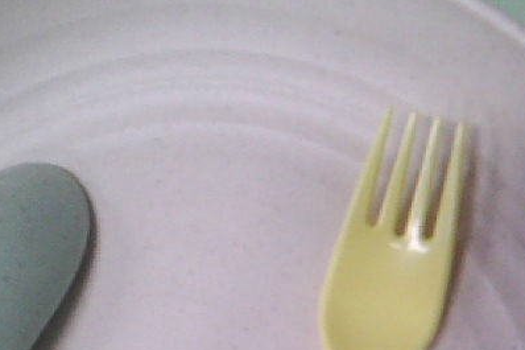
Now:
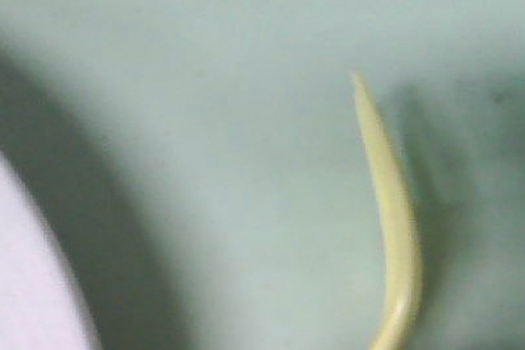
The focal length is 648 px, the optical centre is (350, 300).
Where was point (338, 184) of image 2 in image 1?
out of view
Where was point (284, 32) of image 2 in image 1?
out of view
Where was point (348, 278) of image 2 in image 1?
out of view
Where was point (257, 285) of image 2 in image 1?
out of view
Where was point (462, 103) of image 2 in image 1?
out of view
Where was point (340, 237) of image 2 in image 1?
out of view
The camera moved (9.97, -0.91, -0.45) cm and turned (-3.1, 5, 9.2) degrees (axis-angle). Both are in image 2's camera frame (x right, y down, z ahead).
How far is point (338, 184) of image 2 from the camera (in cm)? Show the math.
In image 1: out of view, so can't triangulate
Estimated depth ~ 14.0 cm
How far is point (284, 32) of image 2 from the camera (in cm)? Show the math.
In image 1: out of view, so can't triangulate
Estimated depth ~ 14.4 cm
